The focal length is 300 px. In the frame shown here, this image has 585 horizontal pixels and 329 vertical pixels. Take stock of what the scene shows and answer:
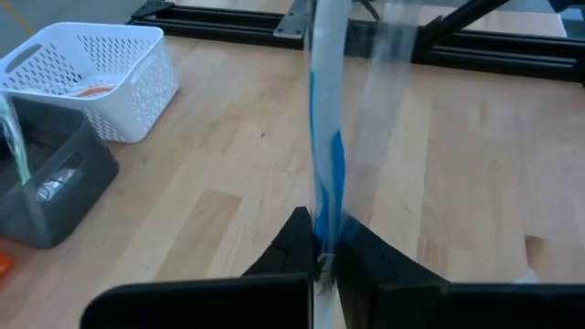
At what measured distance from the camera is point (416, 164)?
1.101ft

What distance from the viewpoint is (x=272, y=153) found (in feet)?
1.189

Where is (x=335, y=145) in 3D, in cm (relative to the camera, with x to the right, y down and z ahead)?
(1.1, -0.6, 8.0)

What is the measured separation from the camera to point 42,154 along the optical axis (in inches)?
15.54

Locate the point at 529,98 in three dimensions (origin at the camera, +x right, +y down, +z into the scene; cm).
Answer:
(30.6, -9.0, 38.2)

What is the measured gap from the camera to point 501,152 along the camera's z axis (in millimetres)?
335

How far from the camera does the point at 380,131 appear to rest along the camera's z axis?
14.51 inches

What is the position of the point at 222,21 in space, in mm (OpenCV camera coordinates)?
(-132, -268, 540)

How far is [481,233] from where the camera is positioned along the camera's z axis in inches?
11.09

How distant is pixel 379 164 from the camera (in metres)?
0.340

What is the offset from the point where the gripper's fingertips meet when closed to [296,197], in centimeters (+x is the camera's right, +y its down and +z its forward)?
(-0.8, 1.4, 21.3)

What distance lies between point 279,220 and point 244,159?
9.5 cm

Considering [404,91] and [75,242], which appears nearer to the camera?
[75,242]

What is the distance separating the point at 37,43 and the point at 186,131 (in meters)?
0.249

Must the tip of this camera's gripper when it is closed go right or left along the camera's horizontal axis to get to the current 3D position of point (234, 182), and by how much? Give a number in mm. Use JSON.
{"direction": "left", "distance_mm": 80}

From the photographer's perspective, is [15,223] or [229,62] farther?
[229,62]

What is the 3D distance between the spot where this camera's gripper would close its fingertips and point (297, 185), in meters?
0.222

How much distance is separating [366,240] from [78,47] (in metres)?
0.550

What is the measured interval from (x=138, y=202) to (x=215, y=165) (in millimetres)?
95

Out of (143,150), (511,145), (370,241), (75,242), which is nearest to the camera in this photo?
(370,241)

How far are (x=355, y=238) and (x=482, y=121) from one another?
367 mm

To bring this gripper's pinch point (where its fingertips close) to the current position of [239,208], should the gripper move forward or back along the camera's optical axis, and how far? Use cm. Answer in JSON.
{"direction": "forward", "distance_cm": 21.1}

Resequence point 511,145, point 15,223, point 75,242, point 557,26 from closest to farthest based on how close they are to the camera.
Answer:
1. point 15,223
2. point 75,242
3. point 511,145
4. point 557,26

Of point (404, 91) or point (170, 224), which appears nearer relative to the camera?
point (170, 224)

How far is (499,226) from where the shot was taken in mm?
284

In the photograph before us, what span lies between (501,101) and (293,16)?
13.53 inches

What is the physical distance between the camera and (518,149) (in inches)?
13.22
